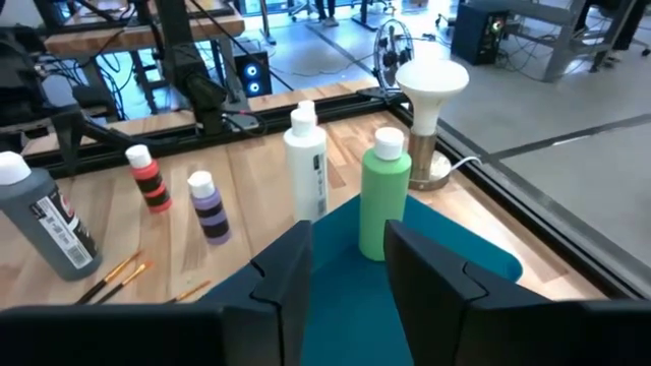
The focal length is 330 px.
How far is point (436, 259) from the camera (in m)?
0.076
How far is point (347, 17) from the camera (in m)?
4.649
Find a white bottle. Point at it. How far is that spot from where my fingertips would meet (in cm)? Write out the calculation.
Where the fingertips would meet: at (355, 236), depth ≈ 10.9 cm
White bottle: at (304, 174), depth ≈ 39.0 cm
Ahead = object depth - fingertip depth = 39.0 - 10.9 = 28.1 cm
Right of the fingertips ≈ -3.3 cm
Down from the fingertips ≈ -2.5 cm
Total distance = √(ahead² + right² + down²) = √(28.1² + (-3.3)² + (-2.5)²) = 28.4 cm
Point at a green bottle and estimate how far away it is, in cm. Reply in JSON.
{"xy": [387, 193], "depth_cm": 33.6}
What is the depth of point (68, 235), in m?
0.356
